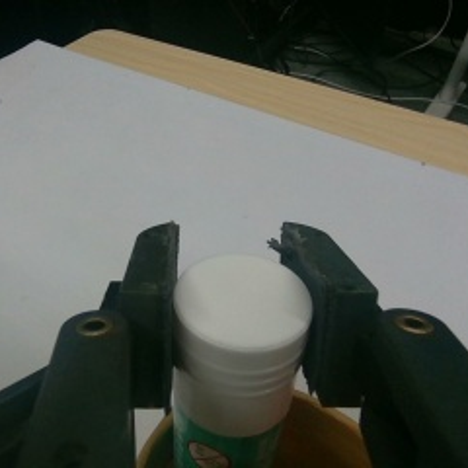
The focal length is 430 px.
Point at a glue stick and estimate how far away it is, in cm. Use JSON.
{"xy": [240, 297], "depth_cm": 8.3}
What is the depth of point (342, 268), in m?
0.082
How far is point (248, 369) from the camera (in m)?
0.075
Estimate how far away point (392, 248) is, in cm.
24.3
